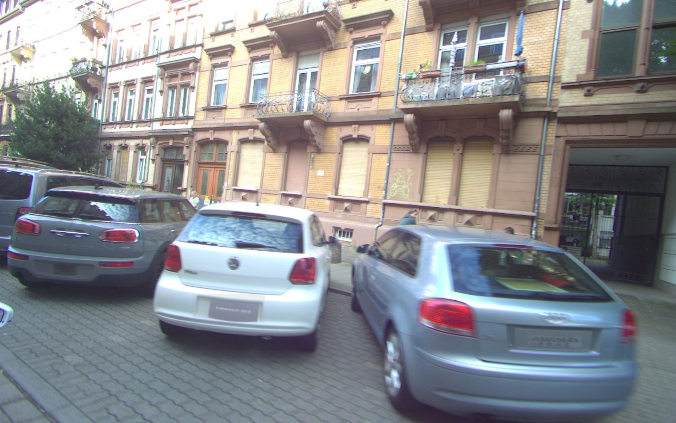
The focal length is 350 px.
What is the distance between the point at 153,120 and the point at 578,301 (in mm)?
22026

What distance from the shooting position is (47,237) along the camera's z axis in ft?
13.8

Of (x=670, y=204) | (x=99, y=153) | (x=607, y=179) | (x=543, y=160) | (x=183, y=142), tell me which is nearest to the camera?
(x=543, y=160)

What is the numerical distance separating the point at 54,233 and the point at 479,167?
1031 cm

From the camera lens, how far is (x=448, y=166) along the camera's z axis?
443 inches

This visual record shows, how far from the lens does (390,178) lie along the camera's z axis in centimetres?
1207

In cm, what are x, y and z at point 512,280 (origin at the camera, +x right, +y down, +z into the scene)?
(138, 46, 277)

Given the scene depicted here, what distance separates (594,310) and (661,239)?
39.0 ft

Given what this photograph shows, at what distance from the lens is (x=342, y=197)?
1308 centimetres

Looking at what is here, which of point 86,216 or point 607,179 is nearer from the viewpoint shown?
point 86,216

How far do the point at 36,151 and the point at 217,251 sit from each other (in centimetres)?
2300

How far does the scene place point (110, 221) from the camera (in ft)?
16.4

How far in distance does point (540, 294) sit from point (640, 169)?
1272 cm

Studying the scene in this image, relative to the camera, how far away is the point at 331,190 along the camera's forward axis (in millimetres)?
13488

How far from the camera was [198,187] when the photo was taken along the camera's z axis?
712 inches

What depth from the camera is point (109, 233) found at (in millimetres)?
4361

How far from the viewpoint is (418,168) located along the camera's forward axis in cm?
1156

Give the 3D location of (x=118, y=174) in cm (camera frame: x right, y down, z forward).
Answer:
(-1394, -280, 2190)

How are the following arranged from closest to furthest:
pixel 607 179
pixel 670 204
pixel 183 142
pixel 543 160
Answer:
1. pixel 543 160
2. pixel 670 204
3. pixel 607 179
4. pixel 183 142

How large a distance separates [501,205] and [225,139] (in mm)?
12566

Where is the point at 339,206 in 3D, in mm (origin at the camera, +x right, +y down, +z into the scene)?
(0, -552, 13307)

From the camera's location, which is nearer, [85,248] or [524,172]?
[85,248]

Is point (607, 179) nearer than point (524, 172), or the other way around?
point (524, 172)
